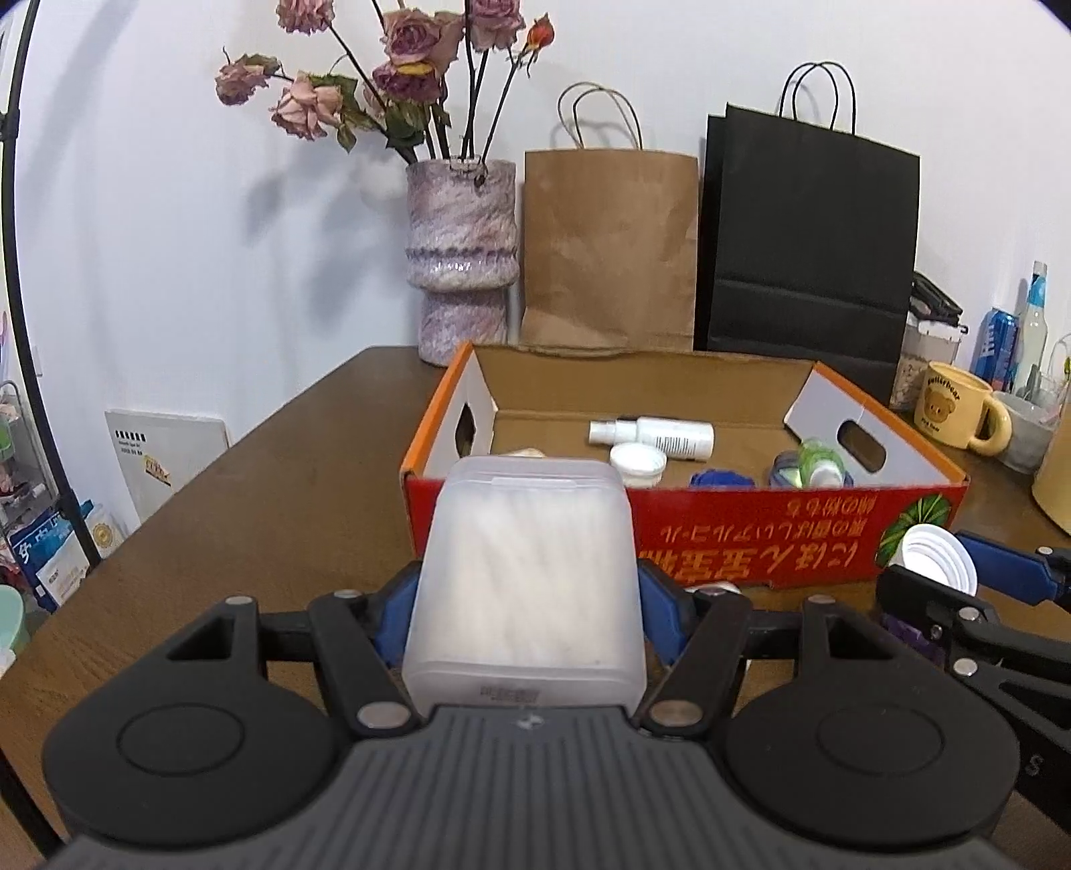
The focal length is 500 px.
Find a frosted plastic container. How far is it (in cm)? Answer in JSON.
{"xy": [526, 612], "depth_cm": 11.7}
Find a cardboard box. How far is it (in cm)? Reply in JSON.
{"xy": [500, 400], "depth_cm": 44.4}
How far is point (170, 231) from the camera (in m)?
0.653
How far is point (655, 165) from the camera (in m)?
0.494
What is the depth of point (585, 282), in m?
0.560
